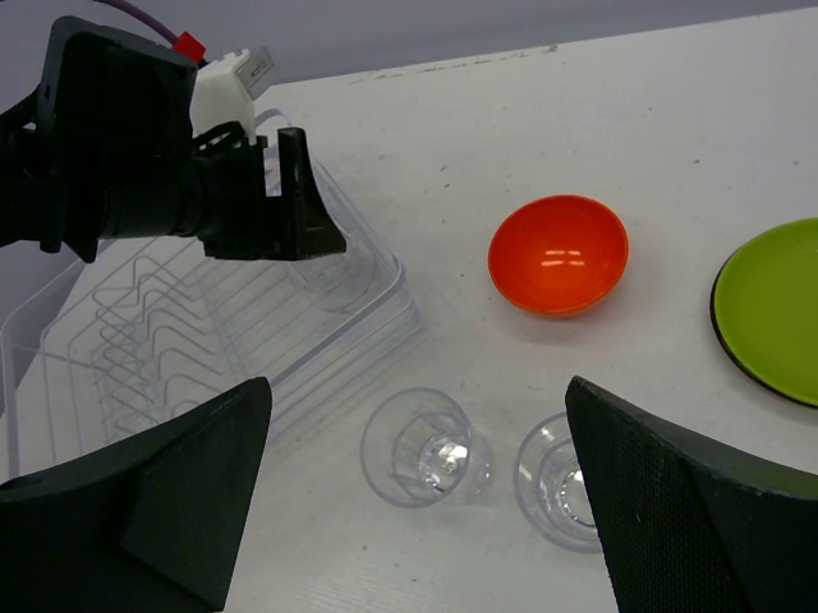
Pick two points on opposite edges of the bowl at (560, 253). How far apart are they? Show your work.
Actual size ~ 11.1 cm
Edge pixels: (488, 255), (628, 255)
Size in the image = 628 - 488 = 140 px
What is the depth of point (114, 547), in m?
0.07
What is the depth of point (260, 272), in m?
0.61
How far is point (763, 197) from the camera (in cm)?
42.3
